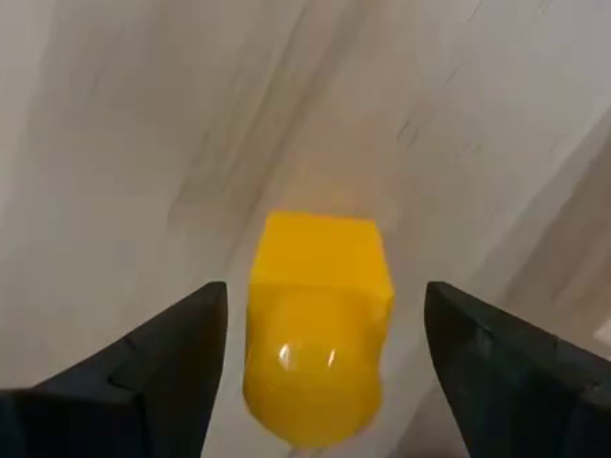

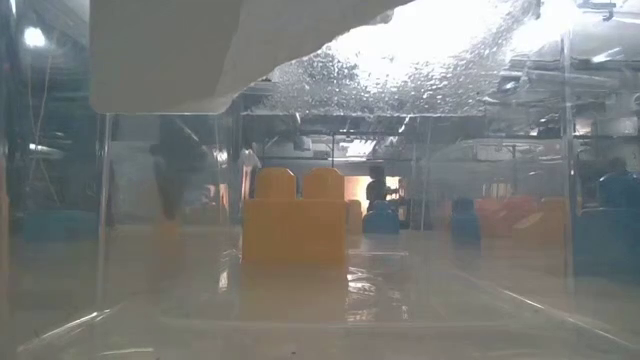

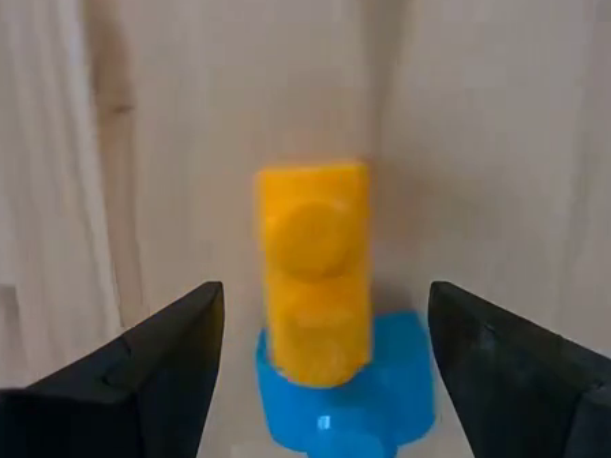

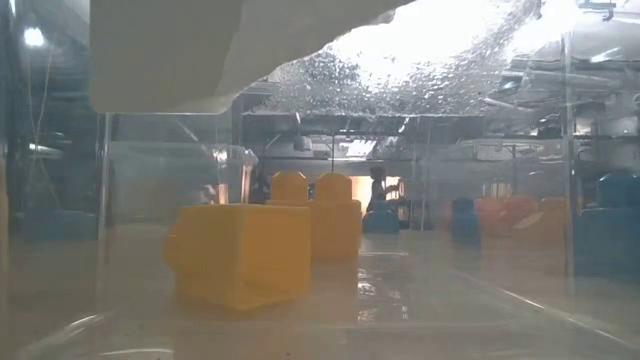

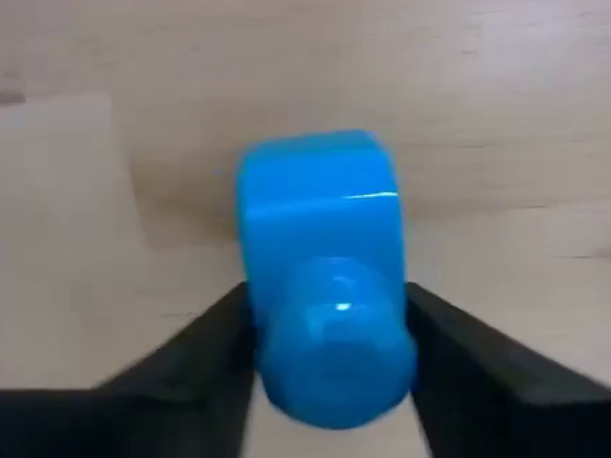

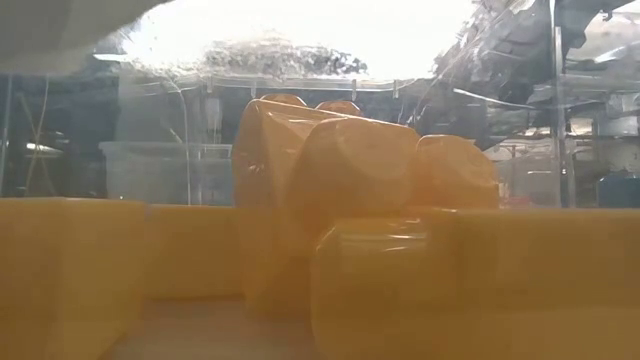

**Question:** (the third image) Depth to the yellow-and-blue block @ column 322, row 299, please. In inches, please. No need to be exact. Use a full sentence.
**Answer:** The distance between the lens and the yellow-and-blue block @ column 322, row 299 is 5 inches.

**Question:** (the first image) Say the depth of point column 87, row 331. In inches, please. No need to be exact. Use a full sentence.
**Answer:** The z-distance from the camera to point column 87, row 331 is 6 inches.

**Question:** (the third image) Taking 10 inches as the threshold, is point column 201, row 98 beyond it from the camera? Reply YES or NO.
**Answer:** NO

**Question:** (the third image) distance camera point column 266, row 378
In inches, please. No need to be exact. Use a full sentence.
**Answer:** From where the picture was taken, point column 266, row 378 is about 6 inches away.

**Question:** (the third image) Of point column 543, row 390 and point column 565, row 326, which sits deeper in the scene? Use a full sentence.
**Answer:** Seen from the camera, of point column 543, row 390 and point column 565, row 326 the further one is point column 565, row 326.

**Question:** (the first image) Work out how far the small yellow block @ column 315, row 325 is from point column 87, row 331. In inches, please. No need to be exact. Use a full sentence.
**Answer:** As the crow flies, the small yellow block @ column 315, row 325 to point column 87, row 331 is 4 inches.

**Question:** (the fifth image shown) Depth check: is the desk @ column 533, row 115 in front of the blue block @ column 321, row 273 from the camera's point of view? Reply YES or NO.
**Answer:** NO

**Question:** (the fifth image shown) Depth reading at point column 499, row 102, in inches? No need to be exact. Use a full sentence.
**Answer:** Point column 499, row 102 sits 5 inches from the camera.

